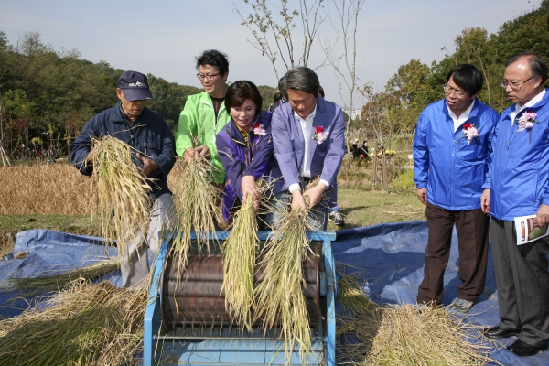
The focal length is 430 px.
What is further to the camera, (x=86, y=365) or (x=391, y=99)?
(x=391, y=99)

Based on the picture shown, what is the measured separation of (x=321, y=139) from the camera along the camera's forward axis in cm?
306

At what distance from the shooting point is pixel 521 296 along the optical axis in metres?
2.90

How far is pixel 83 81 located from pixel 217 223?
41.3 meters

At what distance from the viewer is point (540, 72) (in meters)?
2.78

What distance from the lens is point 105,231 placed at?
2854mm

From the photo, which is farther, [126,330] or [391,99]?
[391,99]

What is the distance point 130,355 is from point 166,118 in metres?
36.7

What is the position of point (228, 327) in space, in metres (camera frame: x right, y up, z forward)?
(-0.28, -0.88, 2.62)

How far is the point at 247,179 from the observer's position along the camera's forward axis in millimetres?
2969

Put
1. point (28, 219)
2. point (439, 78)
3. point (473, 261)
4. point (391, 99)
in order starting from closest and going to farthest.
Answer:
point (473, 261) < point (28, 219) < point (391, 99) < point (439, 78)

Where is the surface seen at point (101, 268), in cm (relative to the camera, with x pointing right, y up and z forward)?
(-176, -87, 432)

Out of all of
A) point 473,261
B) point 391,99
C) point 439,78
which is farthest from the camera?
point 439,78

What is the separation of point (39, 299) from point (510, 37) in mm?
30581

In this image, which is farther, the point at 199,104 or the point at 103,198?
the point at 199,104

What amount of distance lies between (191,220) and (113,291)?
3.80ft

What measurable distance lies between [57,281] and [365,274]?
2.95m

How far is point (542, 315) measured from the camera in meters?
2.84

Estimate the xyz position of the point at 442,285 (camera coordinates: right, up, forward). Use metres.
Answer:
(1.38, -0.85, 3.51)

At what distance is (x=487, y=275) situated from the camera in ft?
13.7

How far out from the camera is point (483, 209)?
326 centimetres

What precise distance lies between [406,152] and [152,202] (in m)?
16.3

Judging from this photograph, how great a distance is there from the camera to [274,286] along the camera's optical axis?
2434 millimetres
